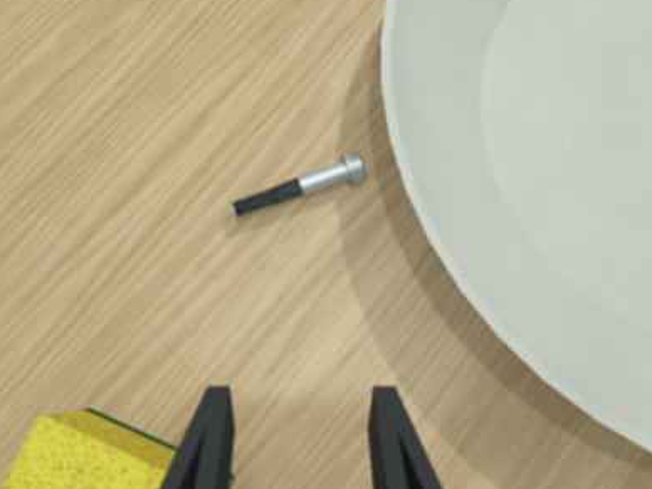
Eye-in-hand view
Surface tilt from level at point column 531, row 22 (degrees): 0
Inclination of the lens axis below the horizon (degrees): 77
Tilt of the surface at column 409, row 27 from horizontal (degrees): 44
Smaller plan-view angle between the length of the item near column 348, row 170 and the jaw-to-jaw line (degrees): 21
